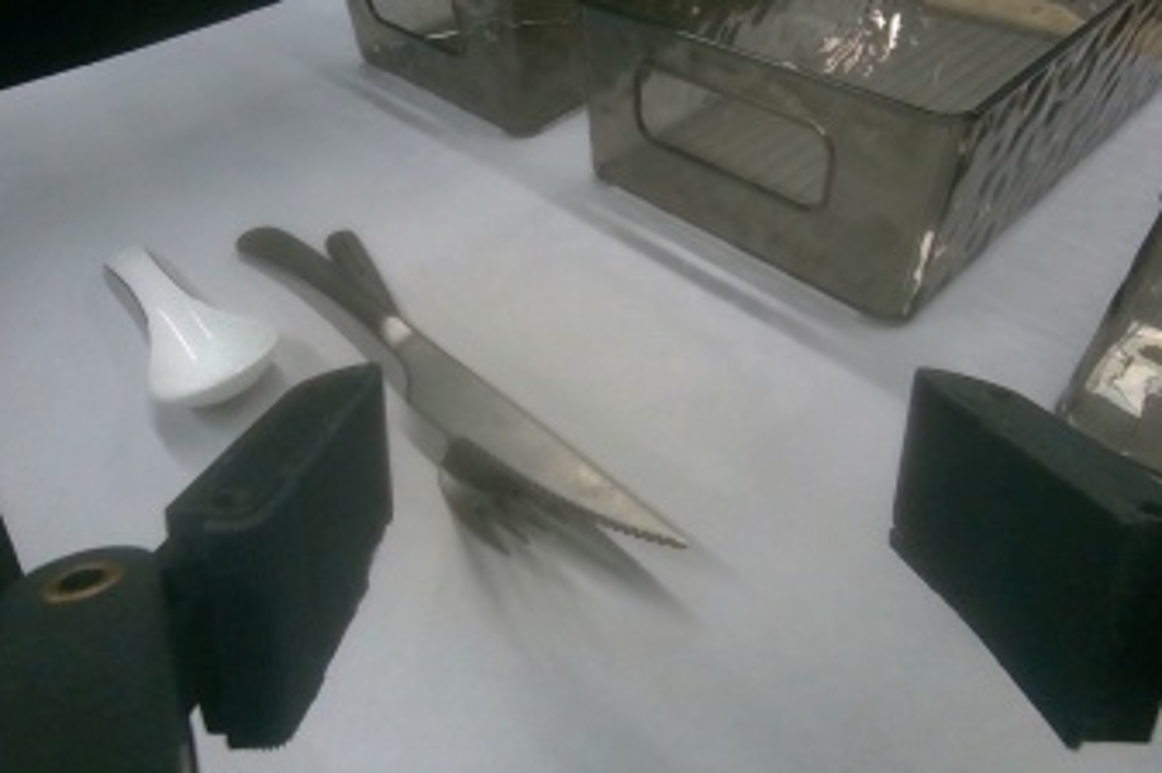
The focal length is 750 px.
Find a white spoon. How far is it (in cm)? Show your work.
Position in the image: (212, 346)
Endpoints: (148, 381), (196, 301)
Apparent size = √((196 - 148)² + (381 - 301)²) = 93 px
Real size ≈ 3.4 cm
Depth = focal length × real size / apparent size = 750 × 3.4 / 93 = 27.4 cm
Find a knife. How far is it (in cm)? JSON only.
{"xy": [491, 433], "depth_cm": 23.2}
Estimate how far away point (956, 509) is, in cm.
8.8
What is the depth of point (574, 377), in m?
0.25
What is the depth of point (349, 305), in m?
0.28
